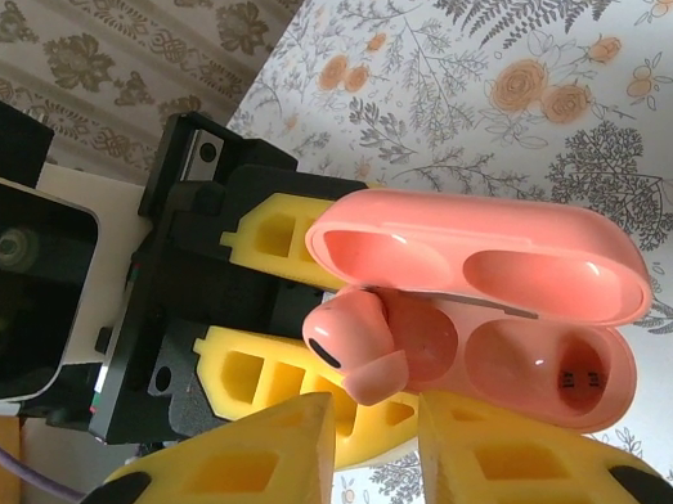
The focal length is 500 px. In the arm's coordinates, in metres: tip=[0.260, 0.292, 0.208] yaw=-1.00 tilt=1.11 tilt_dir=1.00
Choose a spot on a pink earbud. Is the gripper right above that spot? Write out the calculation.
Pink earbud: at (348, 332)
Where the gripper would land: (376, 413)
Gap right in the image ≈ 0.001 m
Gap up in the image ≈ 0.014 m
Image right, in the arm's axes = (cos(yaw), sin(yaw)) = (cos(-1.00), sin(-1.00)) = (0.540, -0.841)
Image up, in the arm's axes = (-sin(yaw), cos(yaw)) = (0.841, 0.540)
Move = gap right × image right + gap up × image up = 0.001 × (0.540, -0.841) + 0.014 × (0.841, 0.540) = (0.012, 0.007) m
Goal = tip + move = (0.260, 0.292) + (0.012, 0.007) = (0.272, 0.299) m
Distance to move = √(0.012² + 0.007²) = 0.014 m
Lined up (within 0.02 m)? 0.014 < 0.02, so yes
